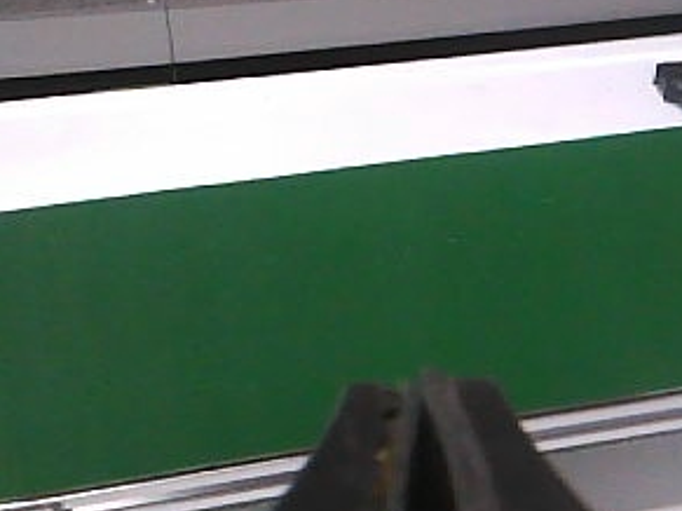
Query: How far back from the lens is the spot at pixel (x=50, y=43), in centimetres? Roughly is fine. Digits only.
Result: 66
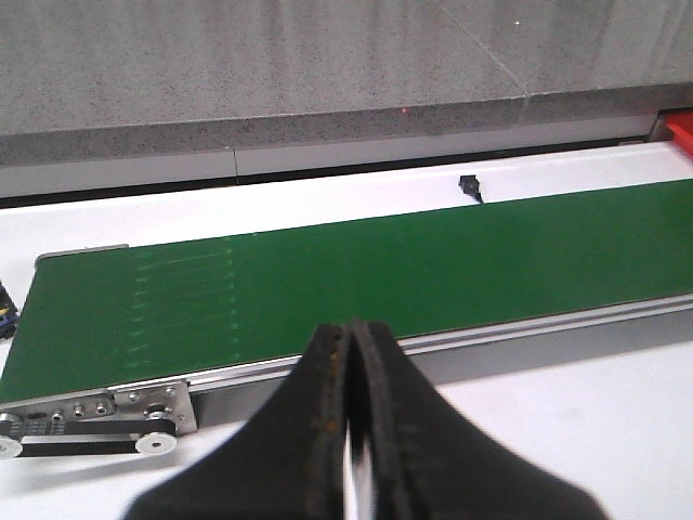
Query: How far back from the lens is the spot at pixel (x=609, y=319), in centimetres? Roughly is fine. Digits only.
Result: 44
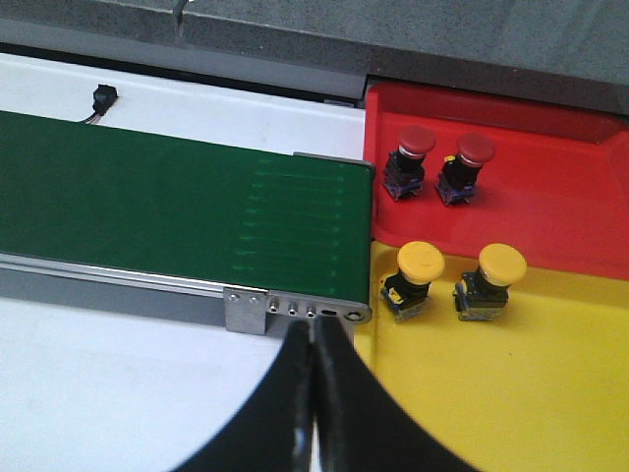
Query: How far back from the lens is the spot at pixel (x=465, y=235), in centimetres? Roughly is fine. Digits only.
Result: 50
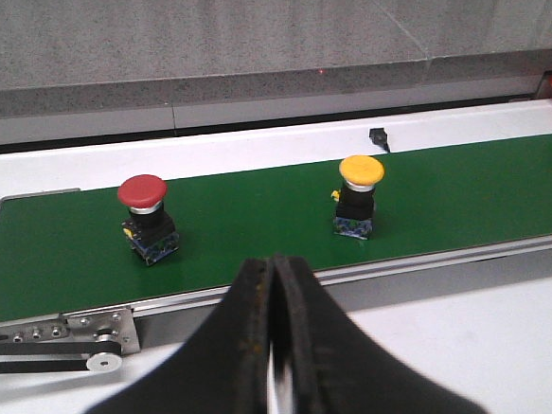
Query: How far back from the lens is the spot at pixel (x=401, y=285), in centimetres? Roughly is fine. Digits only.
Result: 49
